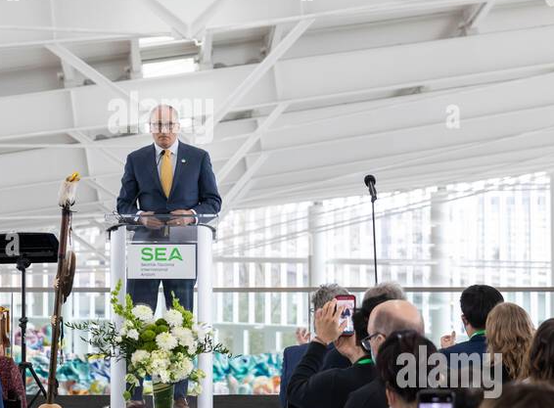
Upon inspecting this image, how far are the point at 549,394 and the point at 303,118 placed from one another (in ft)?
47.9

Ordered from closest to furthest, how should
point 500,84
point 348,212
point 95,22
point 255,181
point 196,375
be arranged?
point 196,375
point 95,22
point 500,84
point 255,181
point 348,212

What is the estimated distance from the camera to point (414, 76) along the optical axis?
13.8 m

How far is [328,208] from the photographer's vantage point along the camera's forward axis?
113 feet

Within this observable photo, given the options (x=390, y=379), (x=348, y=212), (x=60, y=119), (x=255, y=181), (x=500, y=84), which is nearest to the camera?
(x=390, y=379)

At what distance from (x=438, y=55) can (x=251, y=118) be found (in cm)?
395

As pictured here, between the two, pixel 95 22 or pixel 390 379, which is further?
pixel 95 22

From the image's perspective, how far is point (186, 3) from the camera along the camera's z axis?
10.8 meters

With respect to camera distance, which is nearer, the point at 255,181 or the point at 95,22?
the point at 95,22

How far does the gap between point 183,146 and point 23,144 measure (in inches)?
312

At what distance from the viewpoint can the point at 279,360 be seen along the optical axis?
14380 mm

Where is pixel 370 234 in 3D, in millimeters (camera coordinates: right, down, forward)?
(2630, 854, 38231)

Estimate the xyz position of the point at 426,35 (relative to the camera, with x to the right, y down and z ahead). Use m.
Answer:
(1.62, -1.83, 14.66)

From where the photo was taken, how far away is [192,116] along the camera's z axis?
1361 cm

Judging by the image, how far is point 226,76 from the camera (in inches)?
546

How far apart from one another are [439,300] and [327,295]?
31719 millimetres

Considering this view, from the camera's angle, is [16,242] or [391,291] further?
[16,242]

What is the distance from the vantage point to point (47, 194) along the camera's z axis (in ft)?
60.5

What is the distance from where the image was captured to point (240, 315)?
3349 centimetres

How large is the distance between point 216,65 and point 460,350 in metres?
9.69

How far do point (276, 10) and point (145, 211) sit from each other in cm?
448

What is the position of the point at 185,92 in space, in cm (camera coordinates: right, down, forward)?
(-95, -115, 1375)

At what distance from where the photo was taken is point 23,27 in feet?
35.0
